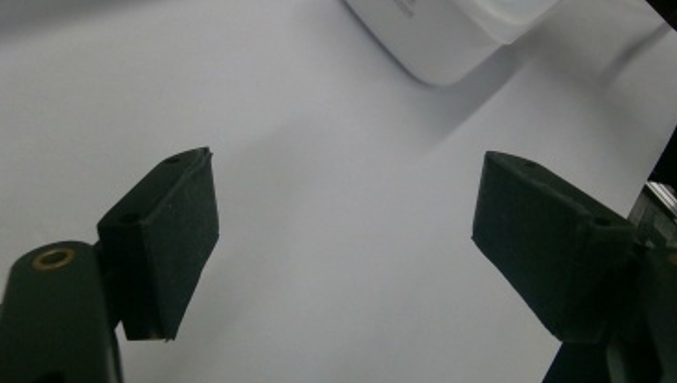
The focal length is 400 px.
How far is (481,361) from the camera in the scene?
0.622 feet

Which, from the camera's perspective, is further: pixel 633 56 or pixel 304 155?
pixel 633 56

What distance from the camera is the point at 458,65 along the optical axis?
22.4 cm

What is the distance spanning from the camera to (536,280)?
0.285 ft

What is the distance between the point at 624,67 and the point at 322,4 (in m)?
0.302

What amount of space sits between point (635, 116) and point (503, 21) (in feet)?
0.770

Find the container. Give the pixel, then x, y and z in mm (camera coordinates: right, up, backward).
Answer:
(453, 10), at (57, 91, -200)

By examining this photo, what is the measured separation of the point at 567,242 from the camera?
79mm

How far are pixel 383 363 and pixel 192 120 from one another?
0.134m

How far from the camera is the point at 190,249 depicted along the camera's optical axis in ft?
0.295

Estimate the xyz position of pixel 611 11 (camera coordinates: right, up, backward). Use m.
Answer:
(0.276, 0.182, -0.411)

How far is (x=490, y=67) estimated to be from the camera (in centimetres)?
28.6

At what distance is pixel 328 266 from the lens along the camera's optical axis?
17.6 centimetres

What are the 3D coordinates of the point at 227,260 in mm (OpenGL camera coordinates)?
(-45, -28, -158)

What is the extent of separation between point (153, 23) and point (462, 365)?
216mm

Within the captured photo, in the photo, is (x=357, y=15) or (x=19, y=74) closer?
(x=19, y=74)

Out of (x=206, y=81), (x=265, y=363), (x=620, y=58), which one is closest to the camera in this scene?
(x=265, y=363)

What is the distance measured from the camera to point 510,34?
0.192m
